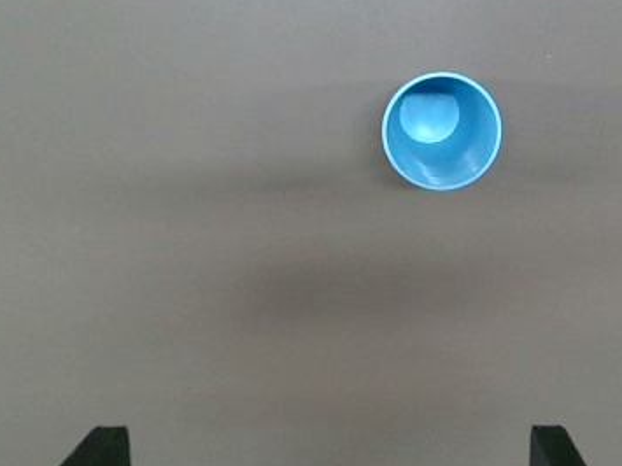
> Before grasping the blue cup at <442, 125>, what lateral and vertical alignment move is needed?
6.2 cm right / 7.6 cm up
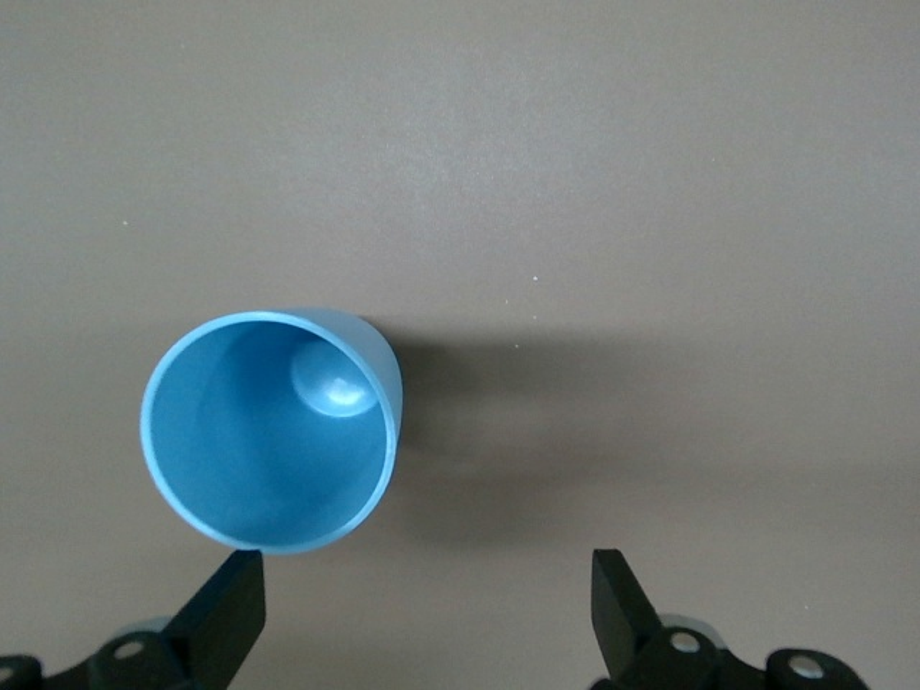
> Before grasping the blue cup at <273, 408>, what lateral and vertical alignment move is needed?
7.6 cm left / 2.8 cm up
